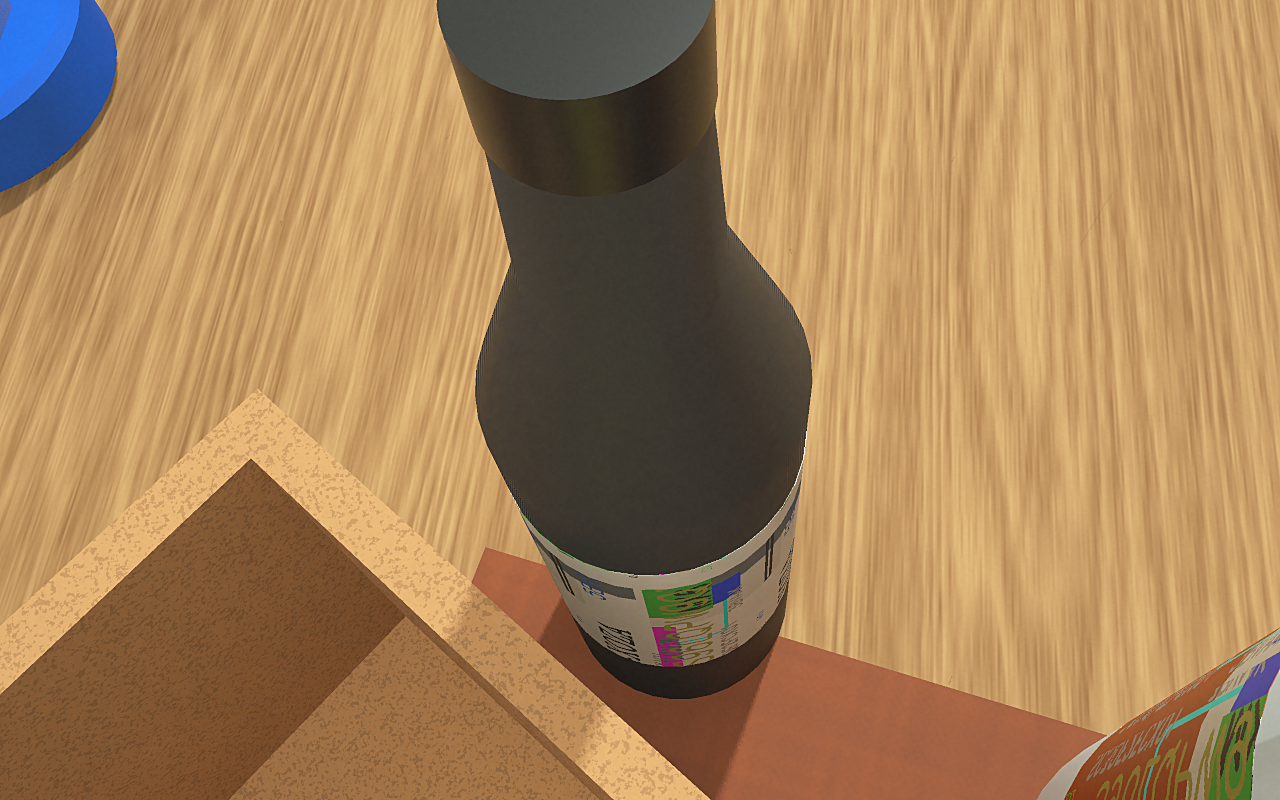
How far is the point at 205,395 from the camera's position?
14.80 inches

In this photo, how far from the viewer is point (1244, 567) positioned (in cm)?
32.7

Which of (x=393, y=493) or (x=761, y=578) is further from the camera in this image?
(x=393, y=493)

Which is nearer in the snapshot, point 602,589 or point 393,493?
point 602,589

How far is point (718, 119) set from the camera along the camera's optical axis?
0.406 metres

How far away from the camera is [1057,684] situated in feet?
1.043

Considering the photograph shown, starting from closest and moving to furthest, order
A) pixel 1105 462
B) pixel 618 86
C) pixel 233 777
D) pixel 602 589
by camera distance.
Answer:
pixel 618 86 → pixel 602 589 → pixel 233 777 → pixel 1105 462

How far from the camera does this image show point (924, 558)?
33.5 cm

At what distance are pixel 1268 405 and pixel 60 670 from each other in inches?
12.59

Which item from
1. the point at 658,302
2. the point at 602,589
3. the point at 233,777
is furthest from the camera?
the point at 233,777

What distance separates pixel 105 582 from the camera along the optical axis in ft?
0.729

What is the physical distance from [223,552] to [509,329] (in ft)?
0.322

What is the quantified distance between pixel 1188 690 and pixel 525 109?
0.169 metres

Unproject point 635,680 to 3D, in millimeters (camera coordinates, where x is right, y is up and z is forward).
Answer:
(-1, -73, 312)

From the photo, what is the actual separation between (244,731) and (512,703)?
0.126m

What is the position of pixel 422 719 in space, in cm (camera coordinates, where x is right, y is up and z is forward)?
(-5.9, -8.7, 32.4)

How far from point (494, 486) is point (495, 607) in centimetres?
14.2

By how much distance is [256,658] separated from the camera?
0.282 metres

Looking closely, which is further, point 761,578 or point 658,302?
point 761,578

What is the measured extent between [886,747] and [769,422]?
155mm

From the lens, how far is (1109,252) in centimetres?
37.2

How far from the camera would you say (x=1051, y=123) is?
394 mm

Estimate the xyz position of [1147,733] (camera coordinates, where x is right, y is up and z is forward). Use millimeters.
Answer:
(95, -62, 224)
